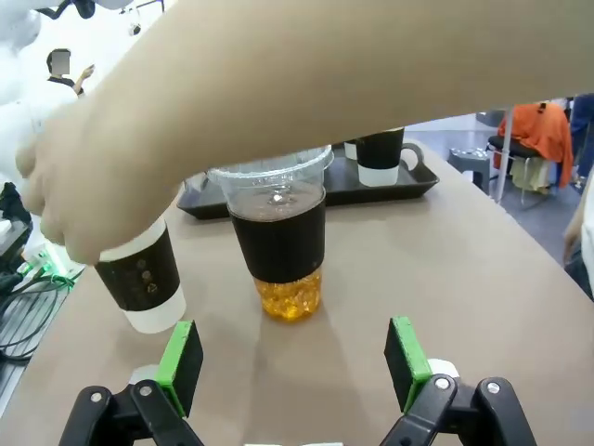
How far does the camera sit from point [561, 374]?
19.3 centimetres
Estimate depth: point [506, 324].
25.3 centimetres
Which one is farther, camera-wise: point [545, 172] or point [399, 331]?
Point [545, 172]
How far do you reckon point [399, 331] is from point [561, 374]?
20.6 centimetres
